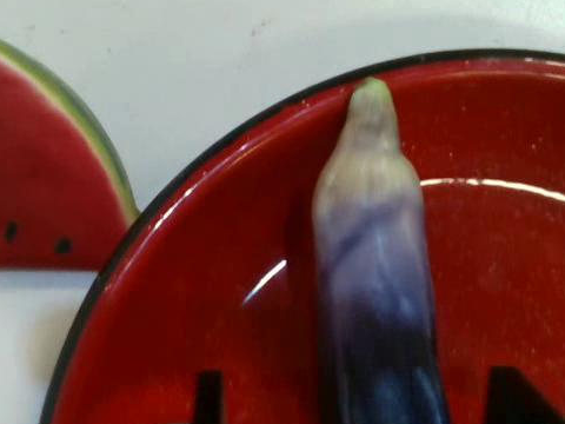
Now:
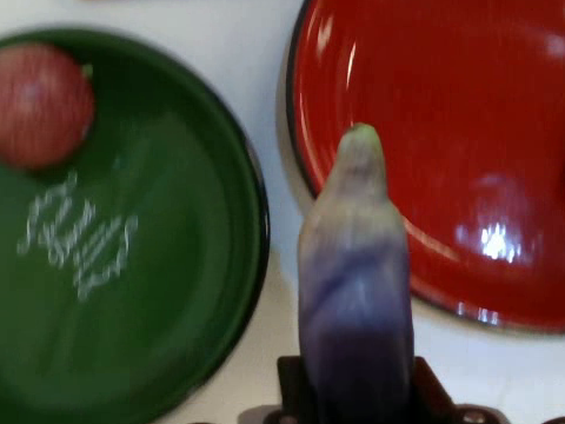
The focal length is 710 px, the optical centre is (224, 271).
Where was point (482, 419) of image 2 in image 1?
on the gripper
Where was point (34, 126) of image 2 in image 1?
out of view
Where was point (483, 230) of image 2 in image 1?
out of view
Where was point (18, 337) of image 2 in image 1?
out of view
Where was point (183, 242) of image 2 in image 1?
out of view
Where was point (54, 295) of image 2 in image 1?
out of view
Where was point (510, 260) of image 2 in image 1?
out of view
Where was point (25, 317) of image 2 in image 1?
out of view
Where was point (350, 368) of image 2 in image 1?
moved
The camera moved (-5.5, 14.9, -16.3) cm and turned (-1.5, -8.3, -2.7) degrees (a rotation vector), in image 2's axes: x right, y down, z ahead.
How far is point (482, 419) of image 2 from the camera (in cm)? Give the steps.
In image 1: it moves with the camera, so can't triangulate
Estimated depth ≈ 13.0 cm
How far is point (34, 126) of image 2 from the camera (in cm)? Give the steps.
In image 1: out of view, so can't triangulate
Estimated depth ≈ 34.3 cm
